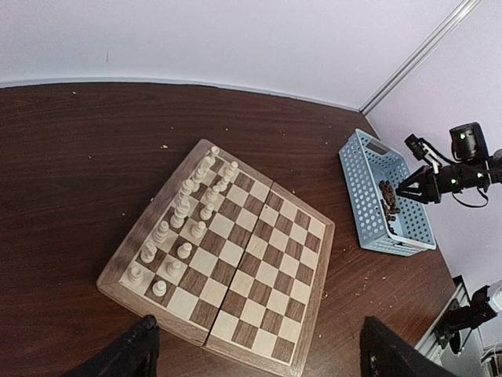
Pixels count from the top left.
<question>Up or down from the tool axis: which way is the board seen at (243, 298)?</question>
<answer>down</answer>
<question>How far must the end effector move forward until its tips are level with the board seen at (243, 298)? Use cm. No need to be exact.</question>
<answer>18 centimeters</answer>
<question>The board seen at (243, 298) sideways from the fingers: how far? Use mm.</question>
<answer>left by 22 millimeters</answer>
